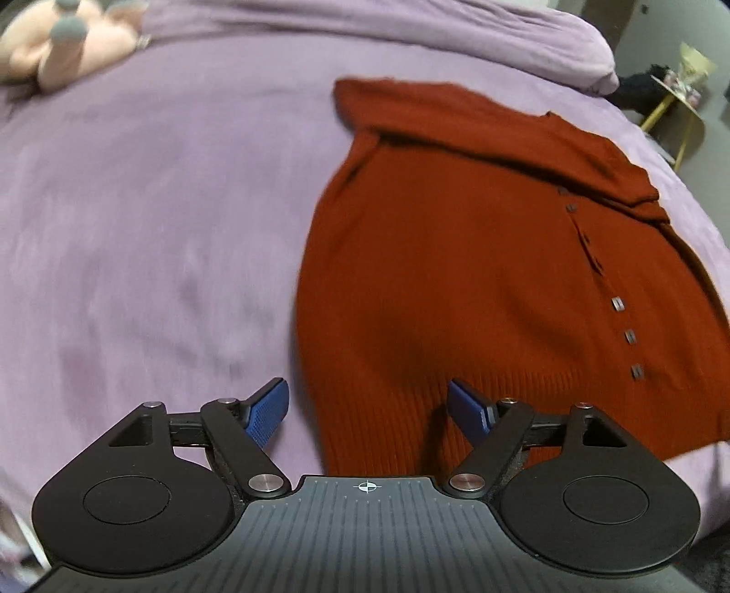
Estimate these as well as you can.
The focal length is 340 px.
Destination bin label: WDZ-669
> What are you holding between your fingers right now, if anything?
Nothing, the gripper is empty
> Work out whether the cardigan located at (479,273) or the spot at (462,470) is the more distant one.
the cardigan located at (479,273)
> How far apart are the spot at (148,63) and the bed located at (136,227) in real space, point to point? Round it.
22in
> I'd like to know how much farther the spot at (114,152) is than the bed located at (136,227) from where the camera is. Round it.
2in
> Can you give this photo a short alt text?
A rust-red cardigan lies folded on a lavender bed cover in front of an open gripper.
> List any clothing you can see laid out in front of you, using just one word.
Cardigan
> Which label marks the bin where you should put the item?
The item should go in the bin labelled WDZ-669.
